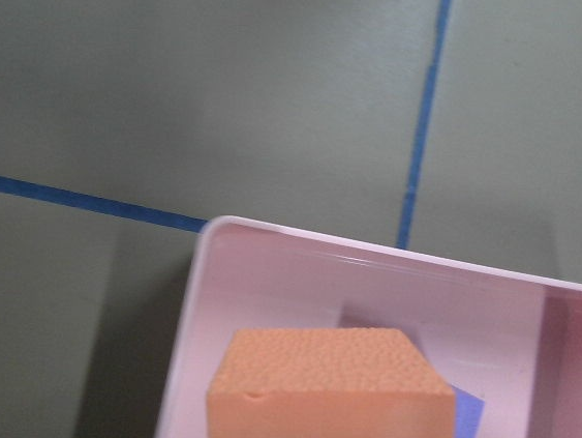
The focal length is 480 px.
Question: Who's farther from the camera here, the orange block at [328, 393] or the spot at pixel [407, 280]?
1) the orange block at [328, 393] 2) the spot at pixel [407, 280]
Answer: 2) the spot at pixel [407, 280]

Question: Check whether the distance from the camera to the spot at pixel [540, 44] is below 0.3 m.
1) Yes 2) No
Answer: 2) No

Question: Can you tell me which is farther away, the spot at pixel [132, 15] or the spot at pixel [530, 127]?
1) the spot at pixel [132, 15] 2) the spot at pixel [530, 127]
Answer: 2) the spot at pixel [530, 127]

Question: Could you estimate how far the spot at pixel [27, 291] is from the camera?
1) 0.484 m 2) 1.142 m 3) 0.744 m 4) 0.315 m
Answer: 4) 0.315 m

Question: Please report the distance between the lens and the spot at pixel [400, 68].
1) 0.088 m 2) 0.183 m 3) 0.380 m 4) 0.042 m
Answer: 3) 0.380 m

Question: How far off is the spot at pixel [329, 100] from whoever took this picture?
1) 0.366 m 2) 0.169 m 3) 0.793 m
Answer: 1) 0.366 m

